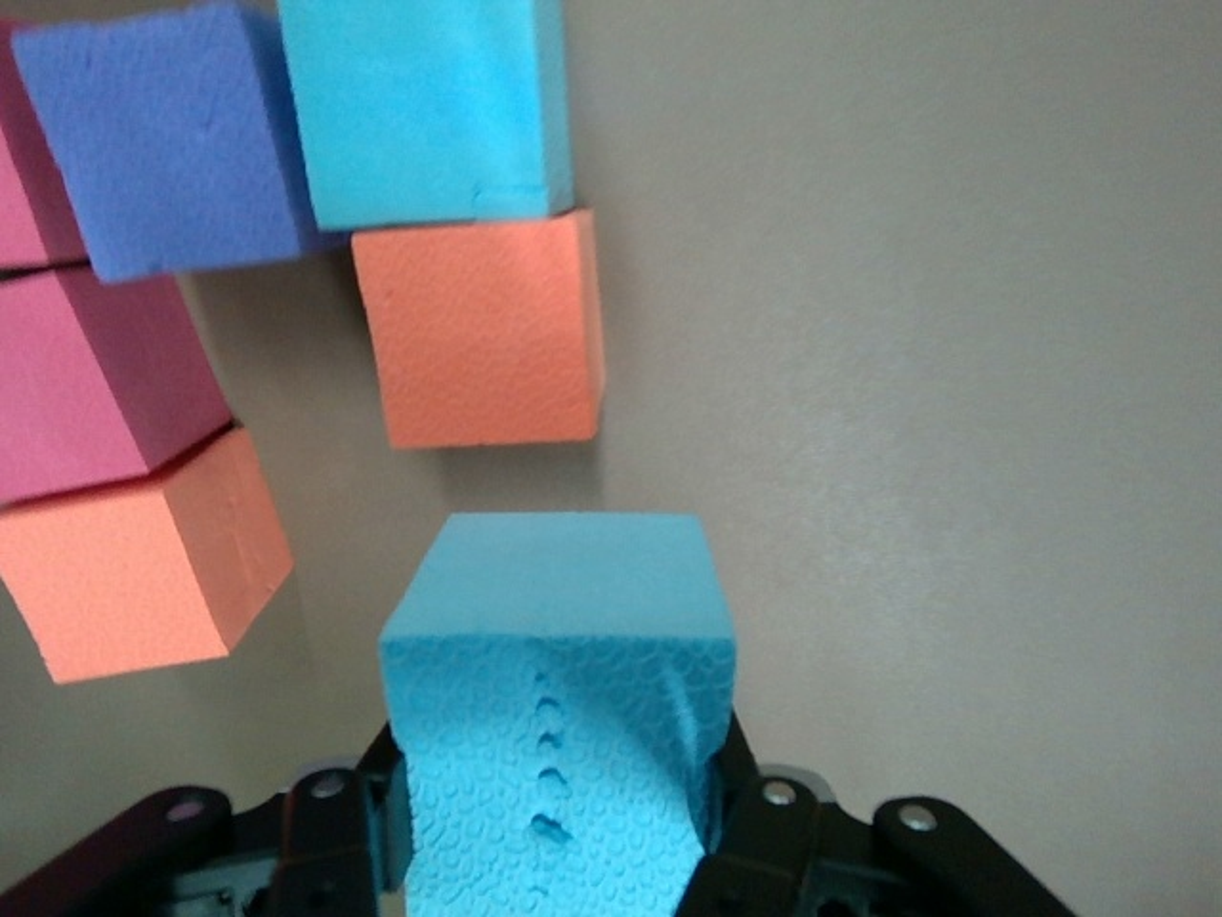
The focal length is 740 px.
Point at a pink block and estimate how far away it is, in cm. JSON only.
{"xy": [107, 383], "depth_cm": 20.9}
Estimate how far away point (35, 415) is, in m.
0.21
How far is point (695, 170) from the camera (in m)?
0.24
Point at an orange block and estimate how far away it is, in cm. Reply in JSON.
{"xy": [485, 319], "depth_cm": 19.4}
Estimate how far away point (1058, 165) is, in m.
0.23
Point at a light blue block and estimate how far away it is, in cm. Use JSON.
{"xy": [558, 644], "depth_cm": 12.0}
